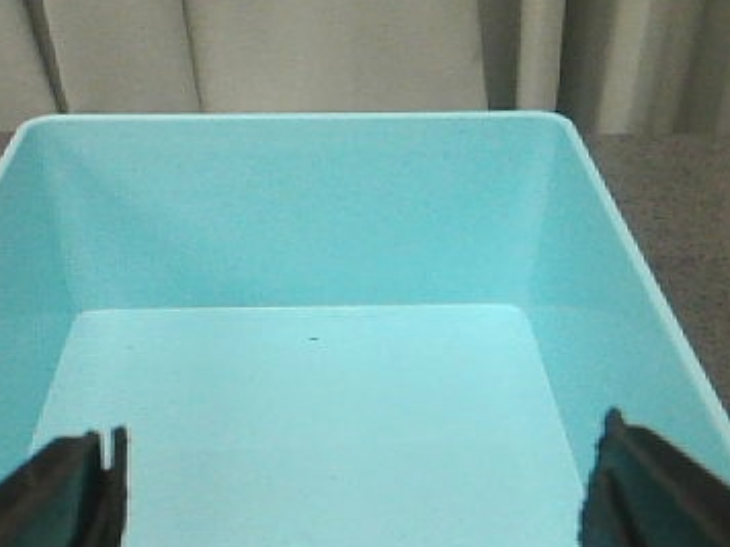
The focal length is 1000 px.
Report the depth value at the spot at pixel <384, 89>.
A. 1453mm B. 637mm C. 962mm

B.

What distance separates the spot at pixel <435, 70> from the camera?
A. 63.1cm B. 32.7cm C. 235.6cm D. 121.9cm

A.

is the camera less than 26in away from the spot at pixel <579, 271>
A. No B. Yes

B.

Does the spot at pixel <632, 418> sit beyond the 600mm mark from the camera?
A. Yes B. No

B.

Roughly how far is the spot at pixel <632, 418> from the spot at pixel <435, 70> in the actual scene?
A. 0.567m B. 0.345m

B.

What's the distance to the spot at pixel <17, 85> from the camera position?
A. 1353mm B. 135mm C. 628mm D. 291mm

C.

